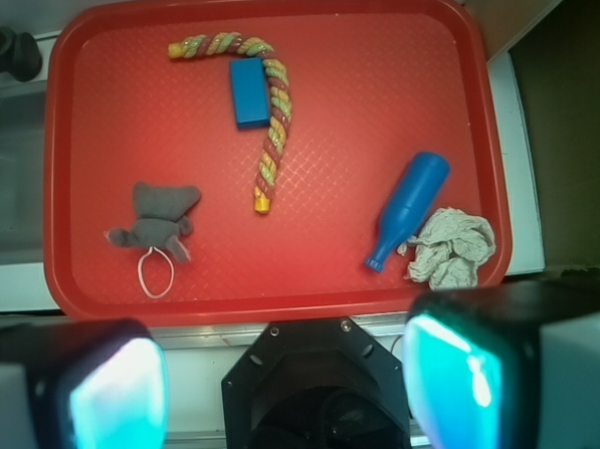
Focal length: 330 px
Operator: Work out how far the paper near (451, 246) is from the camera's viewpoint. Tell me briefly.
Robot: 10.8 inches from the camera.
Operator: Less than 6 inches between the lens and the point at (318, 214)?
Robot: No.
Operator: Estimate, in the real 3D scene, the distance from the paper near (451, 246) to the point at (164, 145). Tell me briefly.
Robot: I'd say 10.5 inches.
